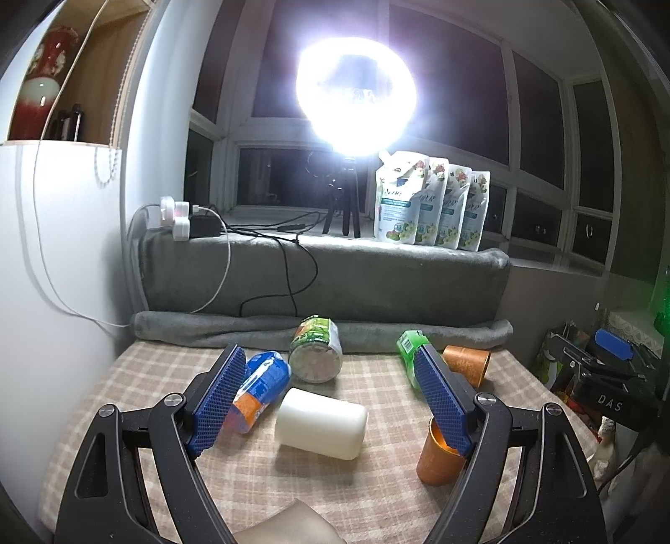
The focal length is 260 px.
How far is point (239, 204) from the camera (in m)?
1.172
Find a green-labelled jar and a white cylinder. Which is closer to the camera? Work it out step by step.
Green-labelled jar: at (316, 356), depth: about 36.8 cm
White cylinder: at (320, 423), depth: about 24.1 cm
Comparison: 24.1 < 36.8
Answer: white cylinder
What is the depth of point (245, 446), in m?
0.254
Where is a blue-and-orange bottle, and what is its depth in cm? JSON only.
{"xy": [258, 391], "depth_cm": 28.9}
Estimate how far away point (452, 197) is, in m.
0.576
